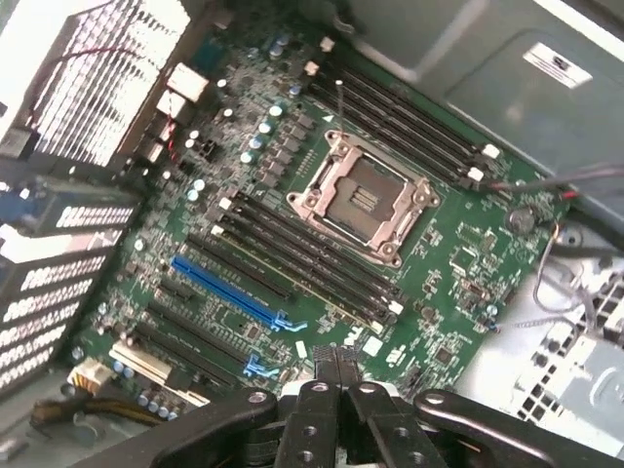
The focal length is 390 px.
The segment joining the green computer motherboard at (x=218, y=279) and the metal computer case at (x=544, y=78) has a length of 249mm.
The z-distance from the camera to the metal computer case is 202mm.
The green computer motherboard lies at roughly 300mm from the camera.
